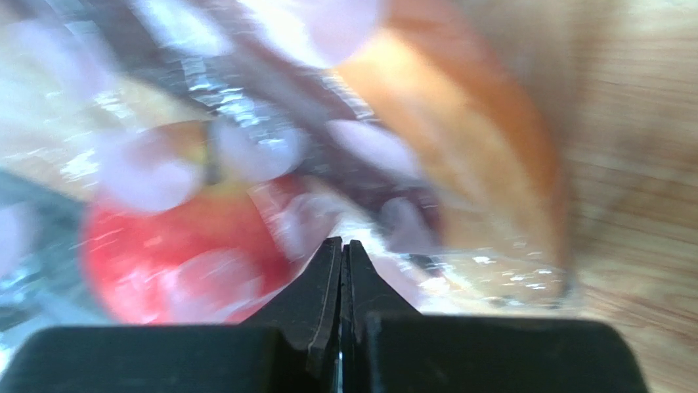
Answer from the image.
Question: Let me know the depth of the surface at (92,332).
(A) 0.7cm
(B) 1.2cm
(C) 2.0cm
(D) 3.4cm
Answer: D

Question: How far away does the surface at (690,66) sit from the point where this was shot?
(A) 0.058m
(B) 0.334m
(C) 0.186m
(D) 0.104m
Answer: D

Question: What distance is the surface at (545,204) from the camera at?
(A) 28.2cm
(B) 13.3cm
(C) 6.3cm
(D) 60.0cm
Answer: B

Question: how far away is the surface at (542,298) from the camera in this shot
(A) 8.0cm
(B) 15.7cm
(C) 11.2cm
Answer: B

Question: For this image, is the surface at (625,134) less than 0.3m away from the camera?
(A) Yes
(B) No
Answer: A

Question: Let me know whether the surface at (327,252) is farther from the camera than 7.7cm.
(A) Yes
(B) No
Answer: A

